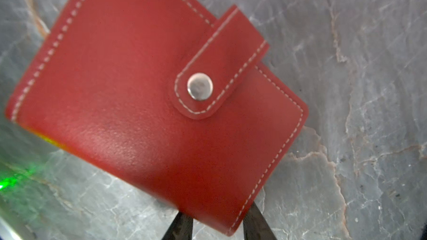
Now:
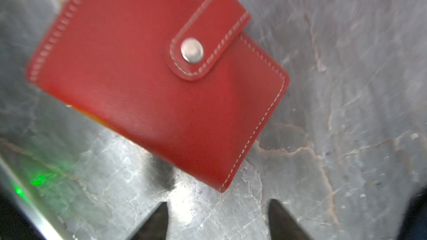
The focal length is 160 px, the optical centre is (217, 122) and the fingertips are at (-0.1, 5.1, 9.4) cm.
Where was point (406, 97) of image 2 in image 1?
out of view
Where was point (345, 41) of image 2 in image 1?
[371, 26]
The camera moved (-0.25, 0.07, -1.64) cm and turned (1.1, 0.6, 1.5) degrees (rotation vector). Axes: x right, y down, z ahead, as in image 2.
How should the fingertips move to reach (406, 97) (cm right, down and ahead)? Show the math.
Match in image 1: out of view, so can't triangulate
Depth: about 12.3 cm
Right of the camera = (x - centre x) * depth / focal length = (406 - 217) * 12.3 / 160 = 14.5 cm
Down from the camera = (y - centre y) * depth / focal length = (97 - 122) * 12.3 / 160 = -1.9 cm
From the fingertips = (right, down, depth) - fingertips = (14.5, -1.9, 12.3) - (-0.1, 5.1, 9.4) = (14.6, -7.0, 2.9) cm
Between the fingers? no
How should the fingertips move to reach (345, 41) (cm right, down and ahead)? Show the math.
Match in image 1: (371, 26)
Lens distortion: small
Corrected for the turn = (371, 26) rotated by (-1.1, -0.6, -1.5) degrees = (364, 27)
Parallax in x = 364 - 345 = 19 px
Pixels from centre = 364 - 217 = 147 px
Depth = (focal length * move right - pixels from centre * move ahead) / parallax = (160 * (-0.25) - 147 * (-1.64)) / 19 = (-40 - (-241.08)) / 19 = 201.08 / 19 = 10.6 cm
Right of the camera: about 8.5 cm
Down from the camera: about -5.0 cm
From the fingertips = (right, down, depth) - fingertips = (8.5, -5.0, 10.6) - (-0.1, 5.1, 9.4) = (8.6, -10.1, 1.2) cm
Between the fingers? no
